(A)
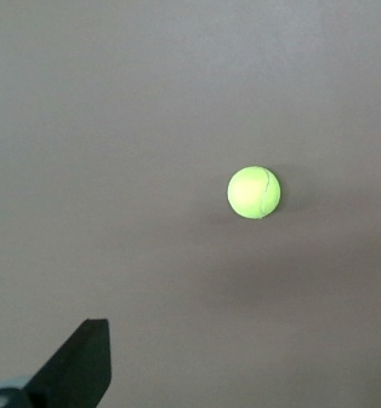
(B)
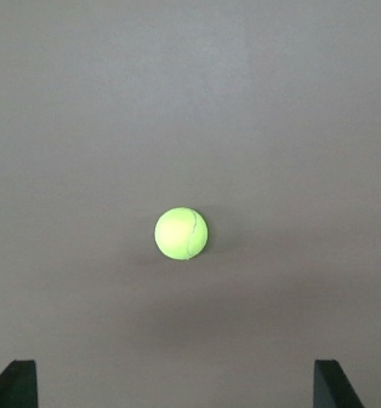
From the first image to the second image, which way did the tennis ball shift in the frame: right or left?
Left
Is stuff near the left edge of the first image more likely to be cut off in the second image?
Yes
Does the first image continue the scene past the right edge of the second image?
No
